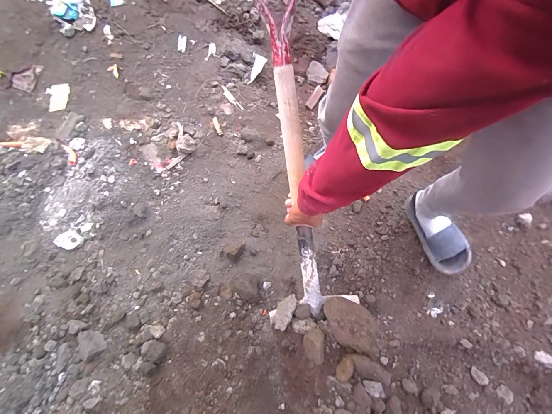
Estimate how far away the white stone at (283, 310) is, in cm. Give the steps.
Opposite edges: (297, 301), (272, 326)
Real span: about 8.5 cm
Span in pixels = sqrt((297 - 272)^2 + (326 - 301)^2) = 35 px
Focal length: about 280 px
Depth = focal length * real span / span in pixels = 280 * 8.5 / 35 = 68.0 cm
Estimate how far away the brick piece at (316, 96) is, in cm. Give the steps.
Opposite edges: (321, 87), (307, 108)
Real span: about 10.2 cm
Span in pixels = sqrt((321 - 307)^2 + (108 - 87)^2) = 25 px
Depth = focal length * real span / span in pixels = 280 * 10.2 / 25 = 114.2 cm
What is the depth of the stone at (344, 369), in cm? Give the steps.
Opposite edges: (344, 356), (344, 382)
Real span: about 5.5 cm
Span in pixels = 382 - 356 = 26 px
Depth = focal length * real span / span in pixels = 280 * 5.5 / 26 = 59.2 cm
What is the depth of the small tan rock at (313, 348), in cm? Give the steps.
Opposite edges: (315, 327), (315, 364)
Real span: about 8.0 cm
Span in pixels = 364 - 327 = 37 px
Depth = focal length * real span / span in pixels = 280 * 8.0 / 37 = 60.5 cm
